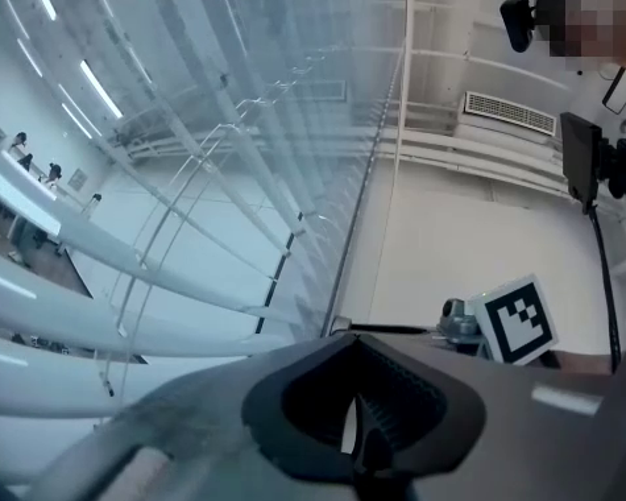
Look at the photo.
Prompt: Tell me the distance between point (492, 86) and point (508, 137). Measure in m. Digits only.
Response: 0.57

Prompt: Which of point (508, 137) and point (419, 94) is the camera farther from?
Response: point (419, 94)

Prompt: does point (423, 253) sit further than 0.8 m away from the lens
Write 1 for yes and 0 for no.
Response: 1

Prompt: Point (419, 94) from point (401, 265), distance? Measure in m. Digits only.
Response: 1.76

